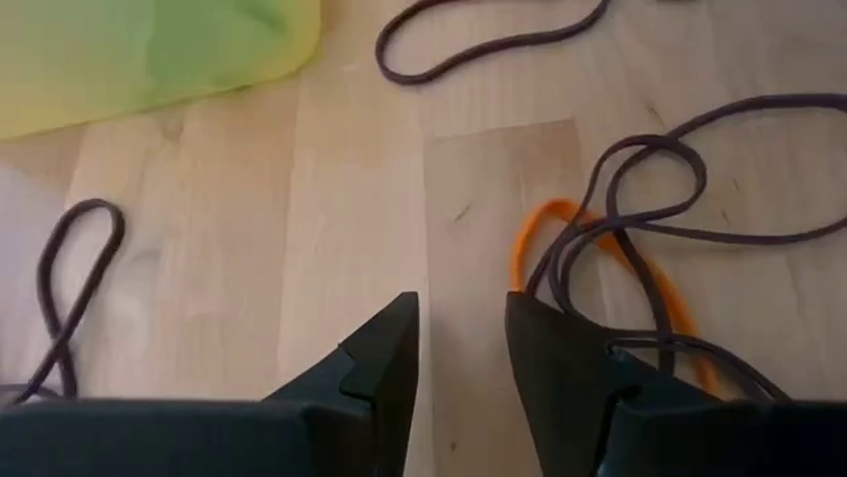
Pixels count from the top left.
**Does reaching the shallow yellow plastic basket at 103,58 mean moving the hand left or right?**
Relative to the gripper, the shallow yellow plastic basket at 103,58 is on the left.

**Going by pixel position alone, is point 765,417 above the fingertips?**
No.

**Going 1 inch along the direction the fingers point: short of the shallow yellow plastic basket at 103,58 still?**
Yes.

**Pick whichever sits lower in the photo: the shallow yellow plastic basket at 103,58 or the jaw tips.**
In the photo, the jaw tips appear lower than the shallow yellow plastic basket at 103,58.

